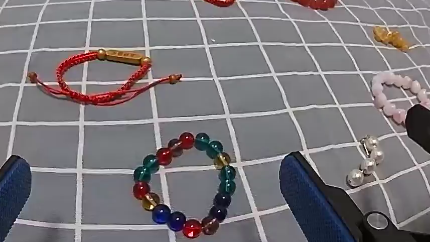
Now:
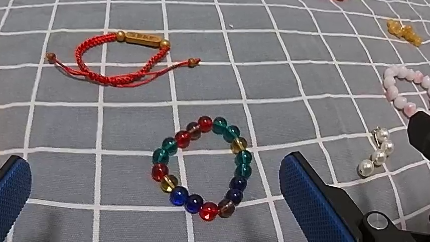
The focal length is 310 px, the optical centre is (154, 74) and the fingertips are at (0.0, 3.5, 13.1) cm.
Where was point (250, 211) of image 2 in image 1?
[235, 227]
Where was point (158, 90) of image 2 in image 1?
[139, 107]
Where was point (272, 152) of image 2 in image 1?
[257, 167]
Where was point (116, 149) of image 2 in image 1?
[97, 168]
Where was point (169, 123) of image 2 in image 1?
[151, 140]
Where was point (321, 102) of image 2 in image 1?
[307, 113]
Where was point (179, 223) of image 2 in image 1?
[162, 241]
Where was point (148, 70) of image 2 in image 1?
[129, 88]
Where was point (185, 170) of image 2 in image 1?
[167, 187]
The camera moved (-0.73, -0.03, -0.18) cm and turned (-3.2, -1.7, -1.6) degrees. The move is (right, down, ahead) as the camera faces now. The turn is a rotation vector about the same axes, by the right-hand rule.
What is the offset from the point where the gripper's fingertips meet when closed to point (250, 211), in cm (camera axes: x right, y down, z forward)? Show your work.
Match in image 1: (235, 227)
Lens distortion: too large to triangulate
Estimated depth: about 15.7 cm
Right of the camera: about 5.5 cm
Down from the camera: about 7.7 cm
From the fingertips = (right, down, depth) - fingertips = (5.5, 7.7, 15.7) - (0.0, 3.5, 13.1) = (5.5, 4.2, 2.6) cm
Would closing now pinch that exact spot? no
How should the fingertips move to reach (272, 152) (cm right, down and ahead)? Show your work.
Match in image 1: (257, 167)
Lens distortion: too large to triangulate
Estimated depth: about 18.5 cm
Right of the camera: about 7.6 cm
Down from the camera: about 5.0 cm
From the fingertips = (right, down, depth) - fingertips = (7.6, 5.0, 18.5) - (0.0, 3.5, 13.1) = (7.6, 1.5, 5.4) cm
Would closing now pinch that exact spot? no
